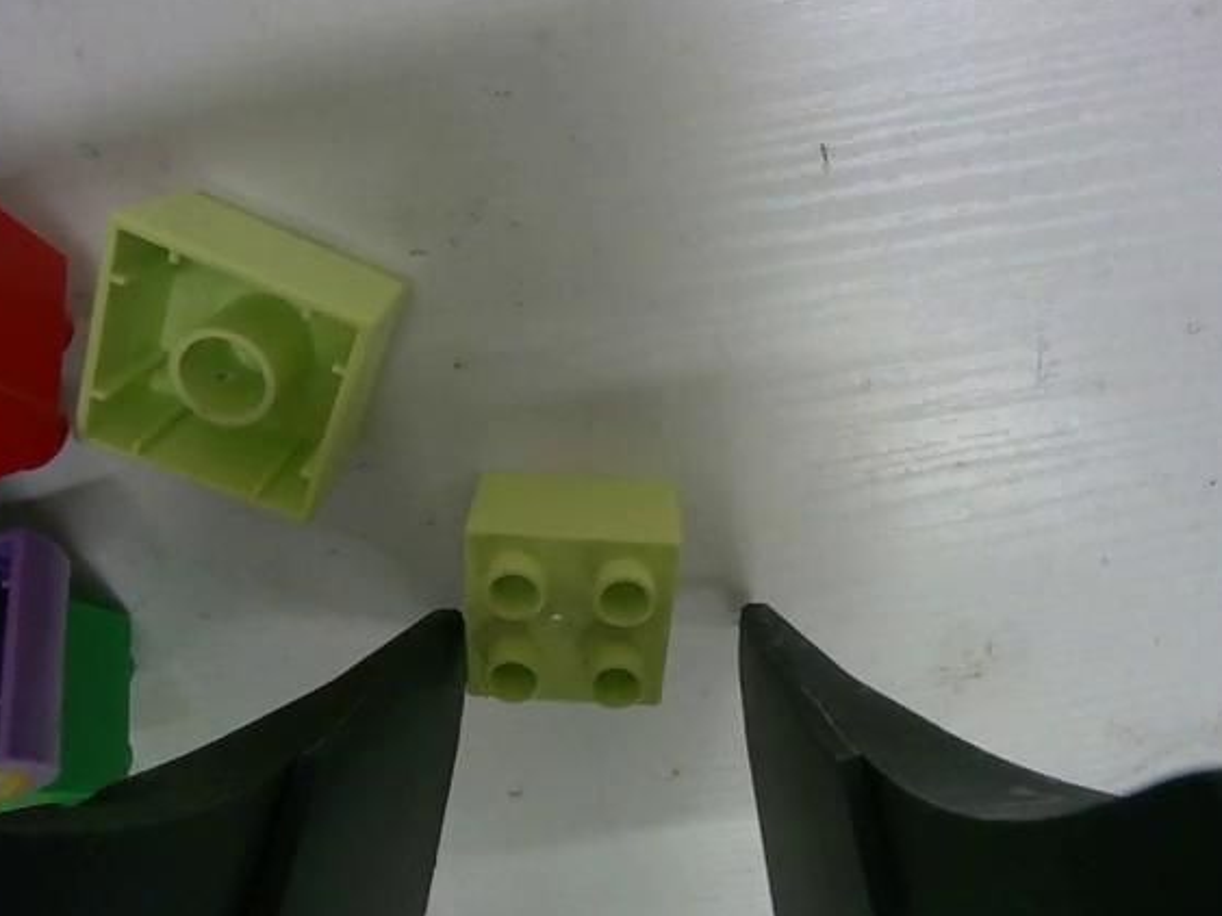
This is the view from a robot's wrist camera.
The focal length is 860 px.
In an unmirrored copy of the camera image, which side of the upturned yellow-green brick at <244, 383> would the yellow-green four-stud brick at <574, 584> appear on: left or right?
right
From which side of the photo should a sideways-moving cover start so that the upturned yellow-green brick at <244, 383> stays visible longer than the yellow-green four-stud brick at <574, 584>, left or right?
right
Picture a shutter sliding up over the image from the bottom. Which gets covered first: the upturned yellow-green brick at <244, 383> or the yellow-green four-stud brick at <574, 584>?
the yellow-green four-stud brick
